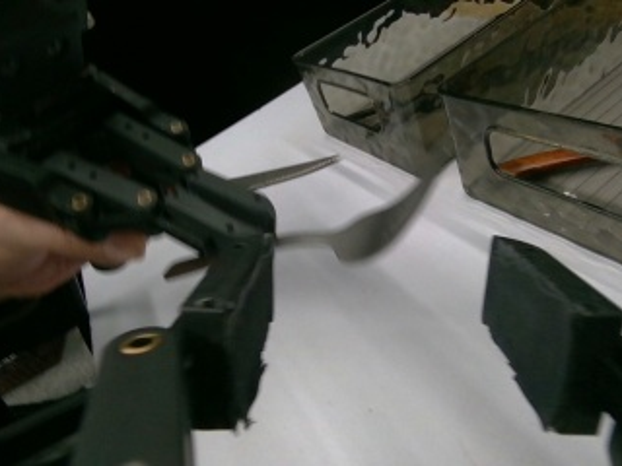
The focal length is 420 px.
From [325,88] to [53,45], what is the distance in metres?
0.21

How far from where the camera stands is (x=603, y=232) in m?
0.19

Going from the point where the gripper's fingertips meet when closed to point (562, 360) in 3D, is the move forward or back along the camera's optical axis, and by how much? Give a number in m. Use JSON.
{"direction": "back", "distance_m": 0.038}

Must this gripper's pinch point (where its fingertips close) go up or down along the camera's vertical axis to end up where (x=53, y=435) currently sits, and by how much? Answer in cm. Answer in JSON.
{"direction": "down", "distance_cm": 2.4}

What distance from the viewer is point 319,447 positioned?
7.73 inches

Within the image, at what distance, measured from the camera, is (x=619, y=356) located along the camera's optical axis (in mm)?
70

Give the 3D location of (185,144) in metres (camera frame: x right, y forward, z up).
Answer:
(-0.056, 0.193, 0.040)

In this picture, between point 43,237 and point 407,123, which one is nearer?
point 43,237

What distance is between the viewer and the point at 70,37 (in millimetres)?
181

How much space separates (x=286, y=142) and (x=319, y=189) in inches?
4.07

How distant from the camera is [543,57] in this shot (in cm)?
28.5

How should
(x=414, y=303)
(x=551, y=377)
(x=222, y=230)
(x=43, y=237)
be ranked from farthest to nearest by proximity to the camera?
(x=414, y=303) > (x=43, y=237) > (x=222, y=230) > (x=551, y=377)

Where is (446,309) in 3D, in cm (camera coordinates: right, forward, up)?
(7.1, 21.7, -4.0)

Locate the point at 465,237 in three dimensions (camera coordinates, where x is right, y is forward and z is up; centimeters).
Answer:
(9.1, 24.4, -0.3)

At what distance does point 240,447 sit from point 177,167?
0.462 ft

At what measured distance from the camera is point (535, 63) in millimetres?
284

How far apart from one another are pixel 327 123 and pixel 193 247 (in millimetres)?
242

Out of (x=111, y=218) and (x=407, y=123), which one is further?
(x=407, y=123)

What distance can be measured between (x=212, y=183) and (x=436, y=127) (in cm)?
17.0

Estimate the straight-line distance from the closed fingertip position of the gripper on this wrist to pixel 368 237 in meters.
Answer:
0.05

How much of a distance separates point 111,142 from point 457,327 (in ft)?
0.60

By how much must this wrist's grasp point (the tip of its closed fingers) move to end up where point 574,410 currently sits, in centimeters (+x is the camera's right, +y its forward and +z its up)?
(3.2, -3.7, -2.6)

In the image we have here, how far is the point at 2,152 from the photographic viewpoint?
169 millimetres

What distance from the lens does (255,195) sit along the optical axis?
0.559 feet

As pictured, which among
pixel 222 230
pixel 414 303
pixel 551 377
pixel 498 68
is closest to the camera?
pixel 551 377

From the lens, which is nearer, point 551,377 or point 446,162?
point 551,377

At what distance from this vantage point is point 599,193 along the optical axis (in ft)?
0.73
